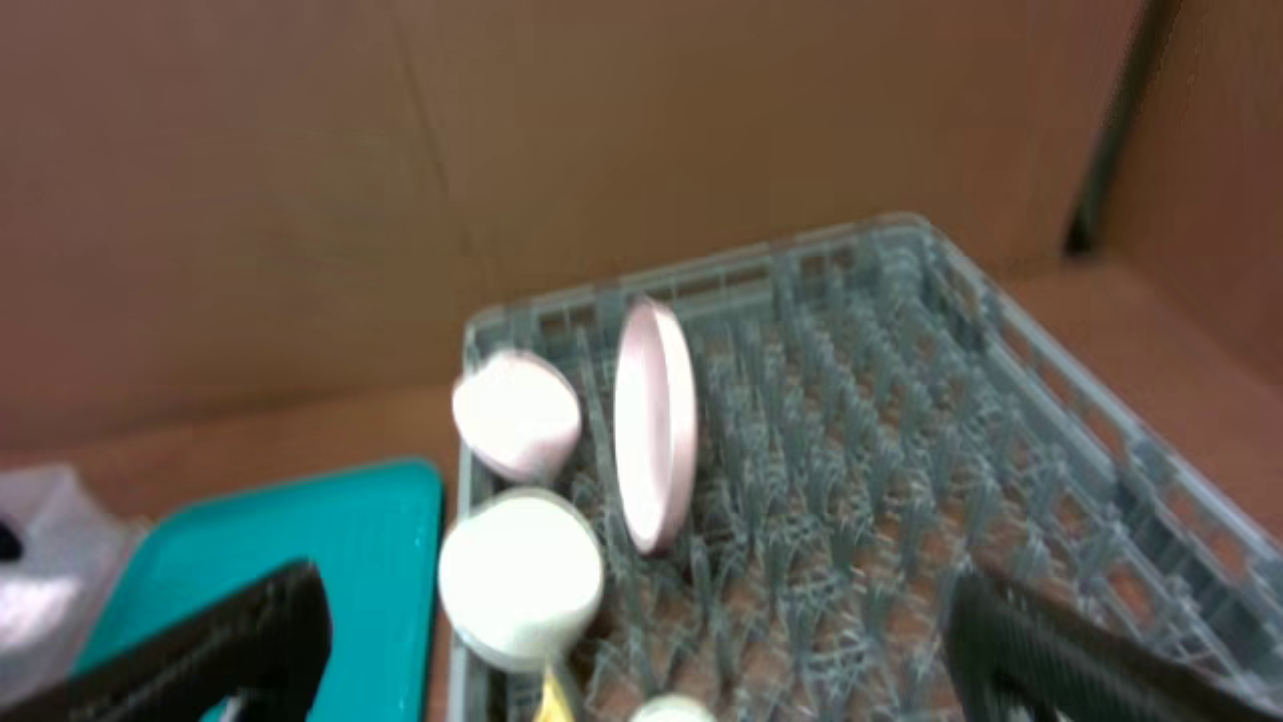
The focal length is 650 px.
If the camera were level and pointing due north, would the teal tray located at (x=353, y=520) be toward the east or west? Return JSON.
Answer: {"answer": "west"}
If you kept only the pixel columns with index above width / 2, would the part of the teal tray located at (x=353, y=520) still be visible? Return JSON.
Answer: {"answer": "no"}
